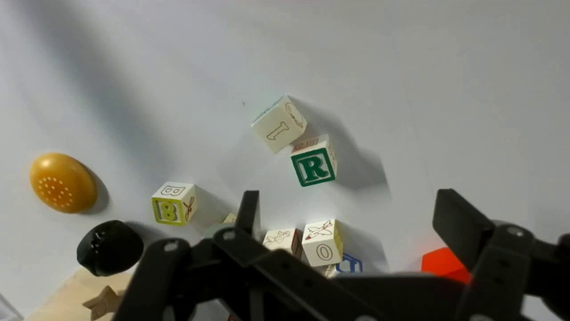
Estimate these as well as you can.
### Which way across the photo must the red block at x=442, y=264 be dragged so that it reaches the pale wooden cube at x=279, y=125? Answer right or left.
left

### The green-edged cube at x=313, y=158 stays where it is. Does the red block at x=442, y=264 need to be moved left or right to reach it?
left

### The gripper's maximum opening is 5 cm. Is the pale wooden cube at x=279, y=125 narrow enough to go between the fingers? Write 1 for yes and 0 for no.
1

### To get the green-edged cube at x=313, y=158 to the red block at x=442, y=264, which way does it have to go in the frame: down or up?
down

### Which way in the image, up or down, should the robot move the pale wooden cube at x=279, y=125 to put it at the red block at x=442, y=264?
down

